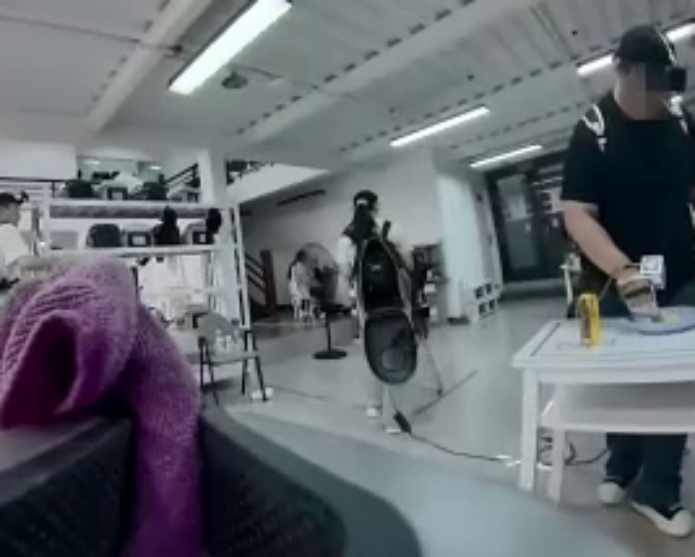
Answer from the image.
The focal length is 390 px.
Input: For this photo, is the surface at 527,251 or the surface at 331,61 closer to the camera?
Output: The surface at 331,61.
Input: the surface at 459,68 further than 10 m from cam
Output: Nope.
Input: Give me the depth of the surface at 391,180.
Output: 5.91 m.
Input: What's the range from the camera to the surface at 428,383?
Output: 3.73 m.
